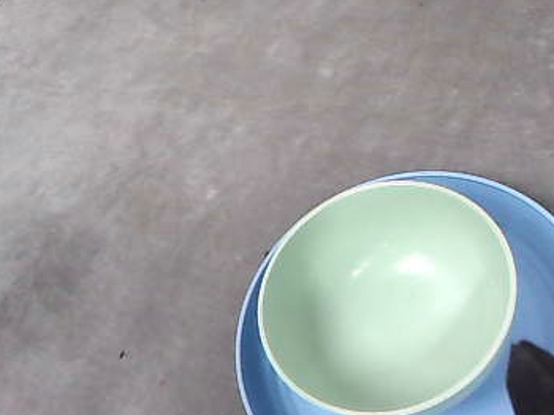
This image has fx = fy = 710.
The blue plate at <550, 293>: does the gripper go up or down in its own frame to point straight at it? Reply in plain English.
Move down.
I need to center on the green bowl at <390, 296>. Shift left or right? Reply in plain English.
From what I can see, right.
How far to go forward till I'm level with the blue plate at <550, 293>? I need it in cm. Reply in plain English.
23.3 centimetres or so.
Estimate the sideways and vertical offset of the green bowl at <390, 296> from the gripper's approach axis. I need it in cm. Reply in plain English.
The gripper should go 8.6 centimetres to the right and 14.0 centimetres down.
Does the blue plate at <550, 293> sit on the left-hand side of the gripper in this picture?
no
